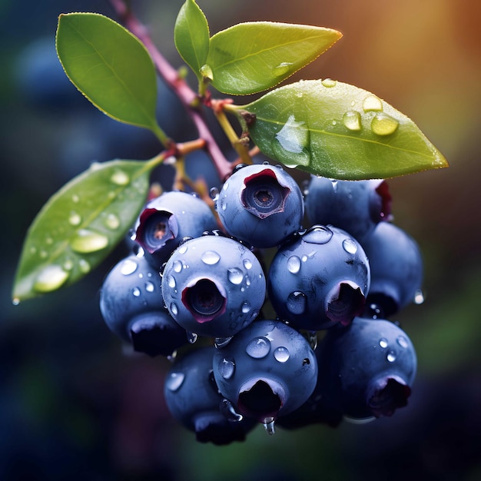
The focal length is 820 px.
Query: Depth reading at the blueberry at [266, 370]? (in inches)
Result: 4.5 in
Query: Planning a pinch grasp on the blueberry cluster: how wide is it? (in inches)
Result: 1.8 in
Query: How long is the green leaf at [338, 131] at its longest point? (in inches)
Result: 1.2 in
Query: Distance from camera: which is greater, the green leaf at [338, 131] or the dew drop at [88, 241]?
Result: the dew drop
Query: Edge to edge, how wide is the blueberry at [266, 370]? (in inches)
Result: 0.6 in
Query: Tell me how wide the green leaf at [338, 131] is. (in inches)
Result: 0.5 in
